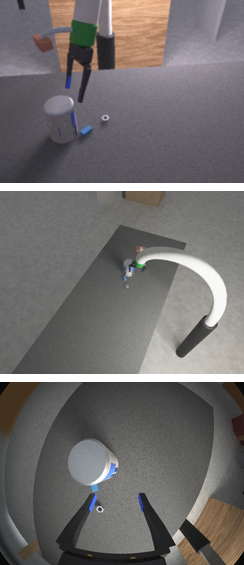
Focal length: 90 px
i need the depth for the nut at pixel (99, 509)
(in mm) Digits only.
237
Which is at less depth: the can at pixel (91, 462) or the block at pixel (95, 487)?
can
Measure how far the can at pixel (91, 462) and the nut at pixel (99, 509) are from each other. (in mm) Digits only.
167
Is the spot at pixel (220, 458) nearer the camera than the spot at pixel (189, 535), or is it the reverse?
spot at pixel (189, 535)
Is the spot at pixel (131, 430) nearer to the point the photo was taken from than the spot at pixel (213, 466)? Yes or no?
Yes
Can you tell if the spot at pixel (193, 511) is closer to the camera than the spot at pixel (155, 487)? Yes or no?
No
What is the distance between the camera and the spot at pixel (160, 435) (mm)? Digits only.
217
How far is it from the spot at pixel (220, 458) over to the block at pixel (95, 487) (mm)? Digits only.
1706
